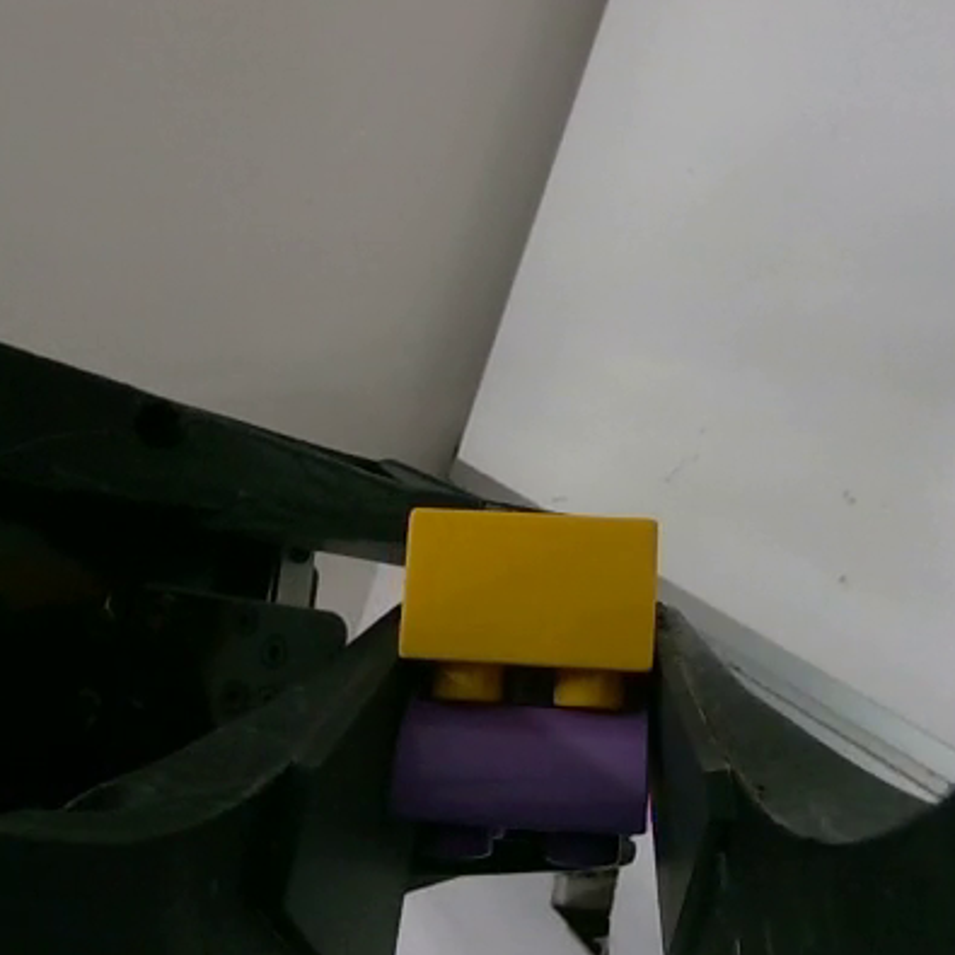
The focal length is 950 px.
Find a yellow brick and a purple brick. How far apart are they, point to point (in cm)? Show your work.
Yellow brick: at (506, 586), depth ≈ 11.9 cm
Purple brick: at (521, 767), depth ≈ 11.4 cm
Gap across the image ≈ 2.2 cm
Depth gap = 11.9 - 11.4 = 0.5 cm
Total distance = √(gap across the image² + depth gap²) = √(2.2² + 0.5²) = 2.3 cm
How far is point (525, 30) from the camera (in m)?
0.79
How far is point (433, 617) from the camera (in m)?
0.12
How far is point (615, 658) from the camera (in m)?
0.12
